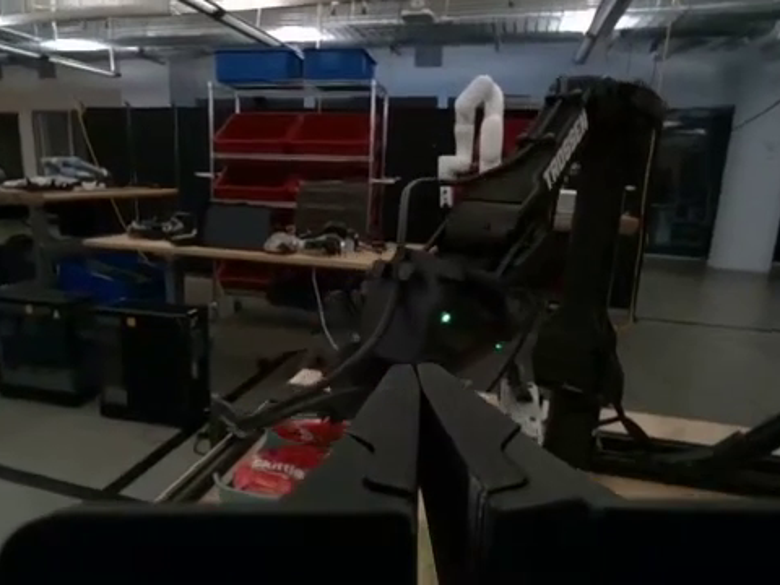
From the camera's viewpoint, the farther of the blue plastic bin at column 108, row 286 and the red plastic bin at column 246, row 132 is the red plastic bin.
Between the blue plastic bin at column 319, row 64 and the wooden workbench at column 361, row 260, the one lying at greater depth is the blue plastic bin.
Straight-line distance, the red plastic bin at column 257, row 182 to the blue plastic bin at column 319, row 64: 899 mm.
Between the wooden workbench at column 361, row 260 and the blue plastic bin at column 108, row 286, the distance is 1521 mm.
